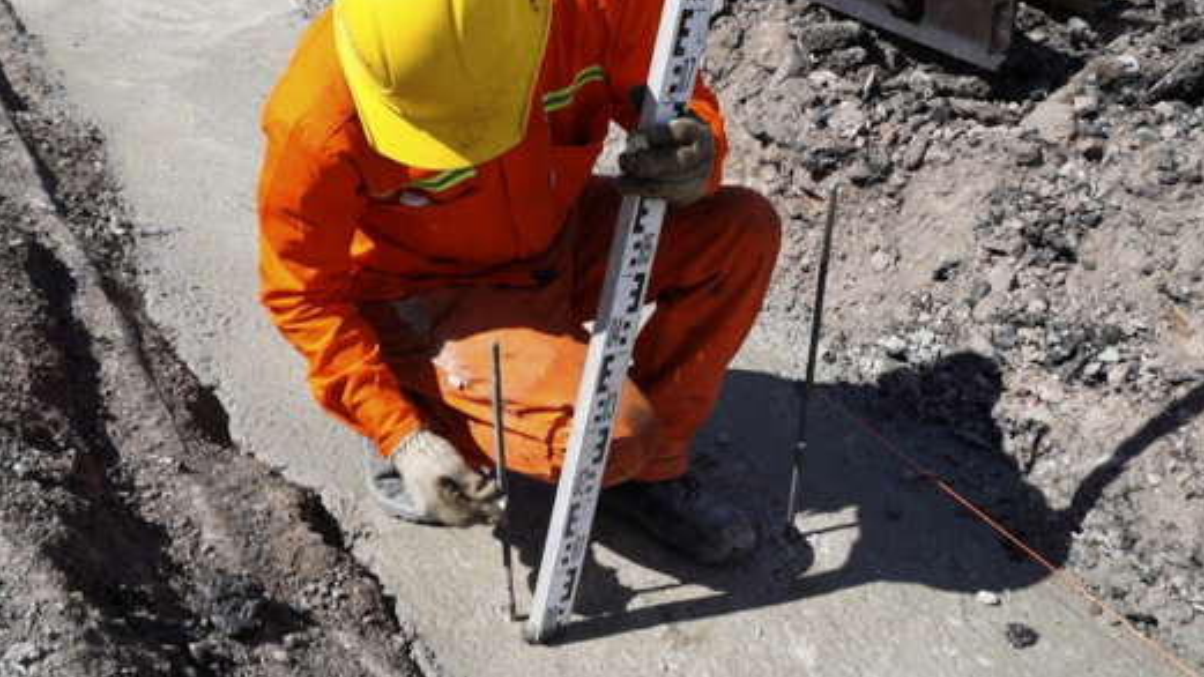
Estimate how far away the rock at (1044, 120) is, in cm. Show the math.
Opposite edges: (1020, 122), (1075, 122)
Physical size ≈ 17.7 cm
Size in pixels = 1075 − 1020 = 55 px
Focal length ≈ 1170 px
Distance from the camera = focal length × physical size / size in pixels = 1170 × 17.7 / 55 = 376.5 cm
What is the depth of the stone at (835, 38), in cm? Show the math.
Opposite edges: (800, 43), (862, 28)
Physical size ≈ 23.6 cm
Size in pixels = √((862 − 800)² + (43 − 28)²) = 64 px
Distance from the camera = focal length × physical size / size in pixels = 1170 × 23.6 / 64 = 431.4 cm
